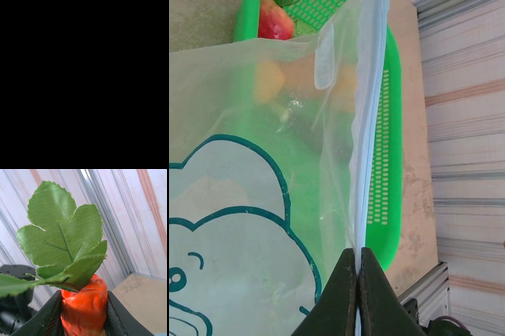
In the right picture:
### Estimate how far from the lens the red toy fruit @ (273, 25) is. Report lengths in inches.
Approx. 12.3 inches.

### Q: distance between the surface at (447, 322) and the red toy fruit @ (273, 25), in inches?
Approx. 21.7 inches.

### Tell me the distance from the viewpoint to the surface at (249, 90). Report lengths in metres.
Approx. 0.311 metres.

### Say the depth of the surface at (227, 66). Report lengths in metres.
Approx. 0.309 metres.

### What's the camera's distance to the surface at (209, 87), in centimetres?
Approx. 30.3 centimetres.

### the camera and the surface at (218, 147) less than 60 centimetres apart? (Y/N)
Y.

